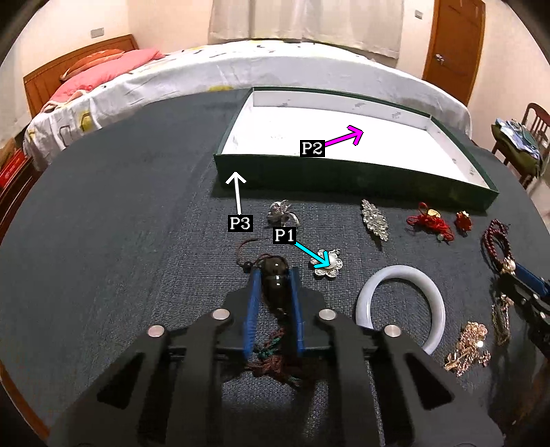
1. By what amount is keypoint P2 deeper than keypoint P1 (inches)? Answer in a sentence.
Taking keypoint P1 as the reference, keypoint P2 is farther away by 5.1 inches.
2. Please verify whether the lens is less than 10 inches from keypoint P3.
Yes.
